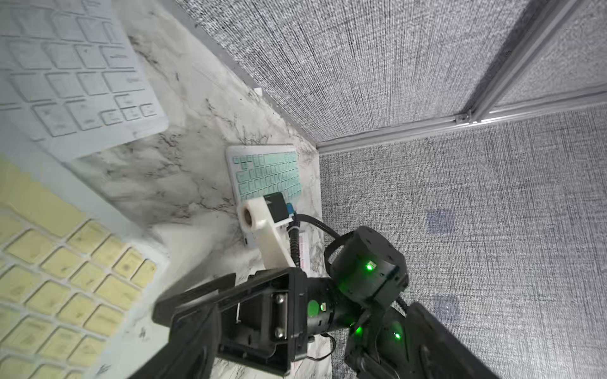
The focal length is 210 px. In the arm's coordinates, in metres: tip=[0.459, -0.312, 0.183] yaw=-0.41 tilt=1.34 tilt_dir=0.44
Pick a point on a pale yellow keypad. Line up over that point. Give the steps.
Pale yellow keypad: pixel (64, 261)
Going straight down, the gripper lands at: (310, 313)
Gap right in the image ≈ -0.018 m
Gap up in the image ≈ 0.024 m
Image right, in the arm's axes = (cos(yaw), sin(yaw)) = (cos(-0.41), sin(-0.41)) = (0.917, -0.399)
Image up, in the arm's axes = (-sin(yaw), cos(yaw)) = (0.399, 0.917)
Move = gap right × image right + gap up × image up = -0.018 × (0.917, -0.399) + 0.024 × (0.399, 0.917) = (-0.007, 0.029) m
Target = tip + move = (0.459, -0.312) + (-0.007, 0.029) = (0.452, -0.283) m
Distance to move = √((-0.007)² + 0.029²) = 0.030 m
Already lined up (within 0.02 m)? 0.030 ≥ 0.02, so no
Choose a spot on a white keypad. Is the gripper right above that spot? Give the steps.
White keypad: pixel (64, 83)
Going straight down, the gripper lands at: (310, 313)
Gap right in the image ≈ -0.051 m
Gap up in the image ≈ 0.133 m
Image right, in the arm's axes = (cos(yaw), sin(yaw)) = (cos(-0.41), sin(-0.41)) = (0.917, -0.399)
Image up, in the arm's axes = (-sin(yaw), cos(yaw)) = (0.399, 0.917)
Move = gap right × image right + gap up × image up = -0.051 × (0.917, -0.399) + 0.133 × (0.399, 0.917) = (0.006, 0.142) m
Target = tip + move = (0.459, -0.312) + (0.006, 0.142) = (0.465, -0.170) m
Distance to move = √(0.006² + 0.142²) = 0.142 m
Lined up (within 0.02 m)? 0.142 ≥ 0.02, so no
